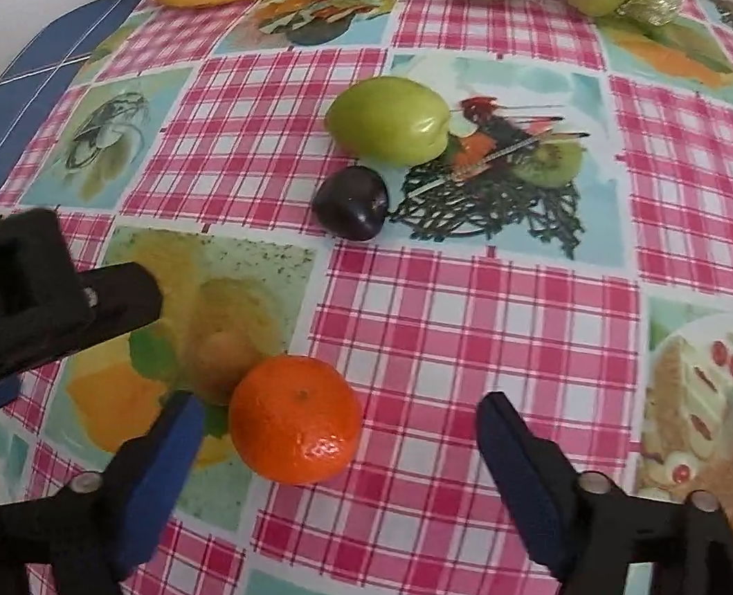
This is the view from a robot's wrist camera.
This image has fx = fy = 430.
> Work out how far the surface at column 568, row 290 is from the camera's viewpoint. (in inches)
5.7 in
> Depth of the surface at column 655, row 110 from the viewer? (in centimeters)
16.9 cm
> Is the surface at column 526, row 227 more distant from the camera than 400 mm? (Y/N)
N
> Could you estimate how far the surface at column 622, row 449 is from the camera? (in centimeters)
12.1 cm
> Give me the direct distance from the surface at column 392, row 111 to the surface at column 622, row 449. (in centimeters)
14.9 cm
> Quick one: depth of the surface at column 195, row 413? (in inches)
3.9 in
